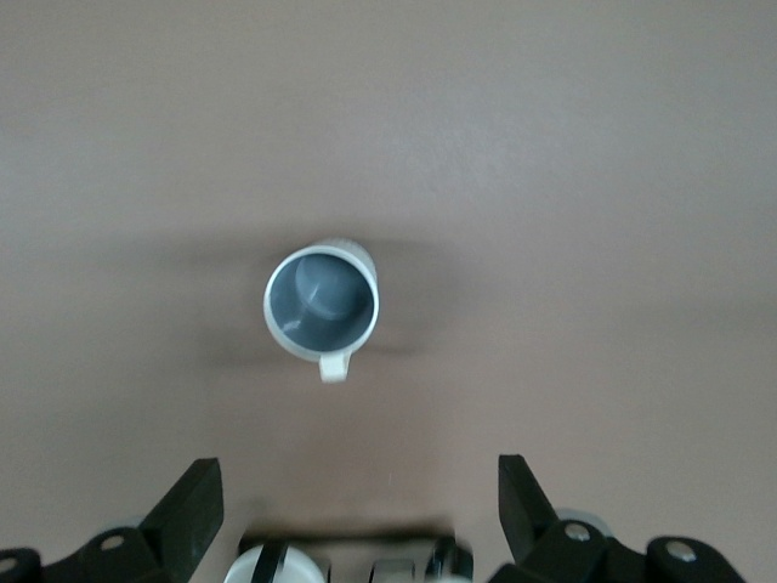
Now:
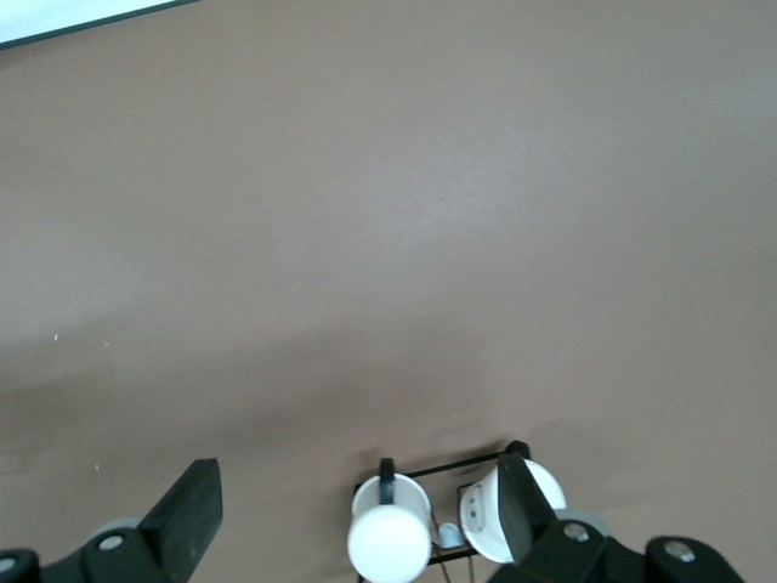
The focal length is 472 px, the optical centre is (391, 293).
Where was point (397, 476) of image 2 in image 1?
[290, 557]
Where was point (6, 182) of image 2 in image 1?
out of view
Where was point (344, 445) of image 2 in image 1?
[236, 485]
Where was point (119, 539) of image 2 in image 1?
on the gripper
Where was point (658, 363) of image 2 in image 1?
[668, 467]
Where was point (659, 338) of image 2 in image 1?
[680, 436]
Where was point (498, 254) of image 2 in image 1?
[495, 283]
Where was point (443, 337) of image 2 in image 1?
[395, 378]
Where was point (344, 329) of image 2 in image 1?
[260, 340]
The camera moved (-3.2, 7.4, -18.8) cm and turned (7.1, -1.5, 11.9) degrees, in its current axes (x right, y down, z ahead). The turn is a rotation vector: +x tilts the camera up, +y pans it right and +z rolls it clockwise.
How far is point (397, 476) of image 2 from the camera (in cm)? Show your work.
In image 1: (290, 557)
Lens distortion: small
With the camera's turn undone = (290, 557) rotated by (-7.1, 1.5, -11.9) degrees = (362, 654)
Parallax in y = 654 - 476 = 178 px
Pixels from centre = 654 - 293 = 361 px
Depth = (focal length * move down - pixels from centre * move ahead) / parallax = (472 * 7.4 - 361 * (-18.8)) / 178 = (3492.8 - (-6786.8)) / 178 = 10279.6 / 178 = 57.8 cm
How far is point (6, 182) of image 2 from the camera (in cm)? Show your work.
In image 1: out of view, so can't triangulate
Depth by eye ≈ 60.0 cm
